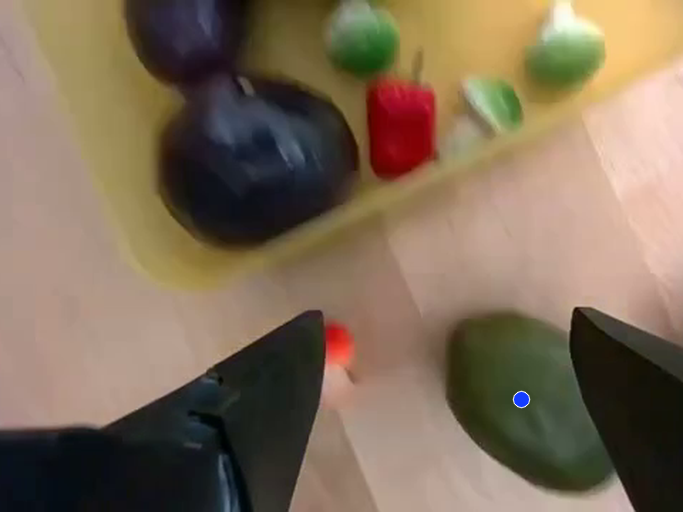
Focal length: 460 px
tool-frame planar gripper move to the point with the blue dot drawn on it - Right by 3 centimeters, down by 4 centimeters
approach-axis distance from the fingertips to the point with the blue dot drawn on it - 3 centimeters
